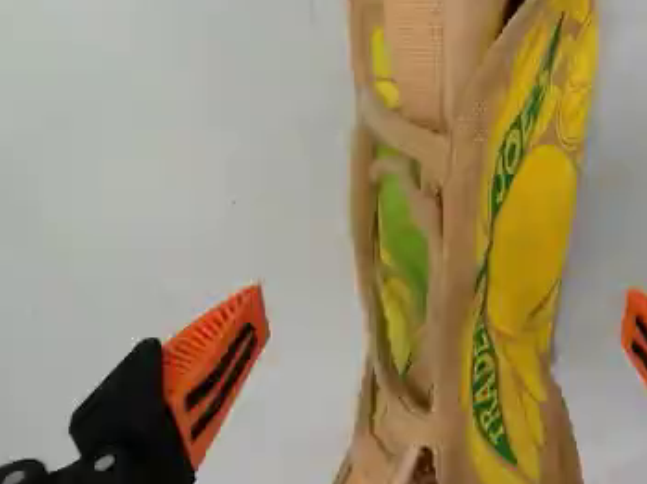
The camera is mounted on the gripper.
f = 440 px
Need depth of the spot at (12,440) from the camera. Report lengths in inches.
30.7 inches
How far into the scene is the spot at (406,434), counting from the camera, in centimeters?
22.5 centimeters
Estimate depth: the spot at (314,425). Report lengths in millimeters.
627 millimeters
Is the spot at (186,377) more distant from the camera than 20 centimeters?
no
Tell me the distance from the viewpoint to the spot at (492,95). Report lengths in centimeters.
15.5 centimeters
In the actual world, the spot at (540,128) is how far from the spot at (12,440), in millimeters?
839 millimeters
